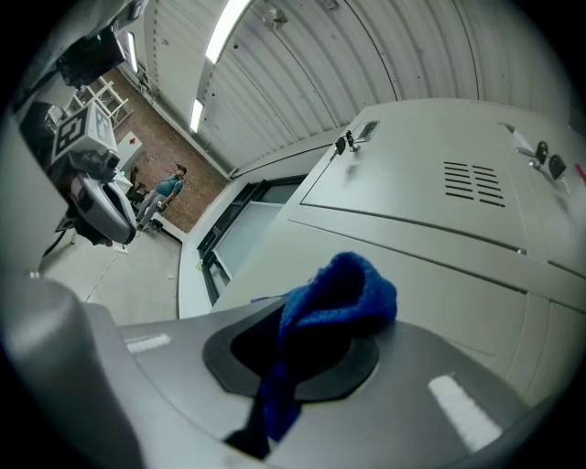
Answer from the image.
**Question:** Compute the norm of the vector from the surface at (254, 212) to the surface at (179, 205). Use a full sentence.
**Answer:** The surface at (254, 212) and the surface at (179, 205) sit about 2.68 m from each other.

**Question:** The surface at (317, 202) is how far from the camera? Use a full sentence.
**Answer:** The distance from the camera to the surface at (317, 202) is 0.18 m.

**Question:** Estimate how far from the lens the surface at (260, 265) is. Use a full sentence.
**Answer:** The distance between the lens and the surface at (260, 265) is 0.17 m.

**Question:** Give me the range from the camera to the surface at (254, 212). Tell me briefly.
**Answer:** The camera depth at the surface at (254, 212) is 2.38 m.

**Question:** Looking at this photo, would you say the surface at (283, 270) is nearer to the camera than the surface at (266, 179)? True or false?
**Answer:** true

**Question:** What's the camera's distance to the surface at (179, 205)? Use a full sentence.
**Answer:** Along the camera's viewing axis, the surface at (179, 205) is 3.19 m out.

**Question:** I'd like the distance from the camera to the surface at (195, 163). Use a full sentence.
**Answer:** Looking through the camera, the surface at (195, 163) is about 3.23 m away.

